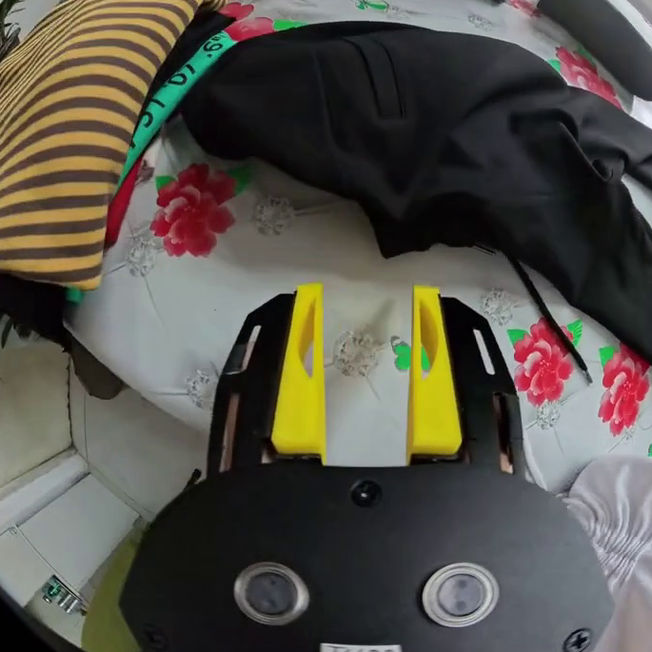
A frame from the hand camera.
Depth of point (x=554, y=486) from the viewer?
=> Point (x=554, y=486) sits about 19.1 cm away.
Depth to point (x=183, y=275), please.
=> About 19.5 cm from the camera.
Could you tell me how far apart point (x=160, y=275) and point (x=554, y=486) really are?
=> Close to 43.0 cm.
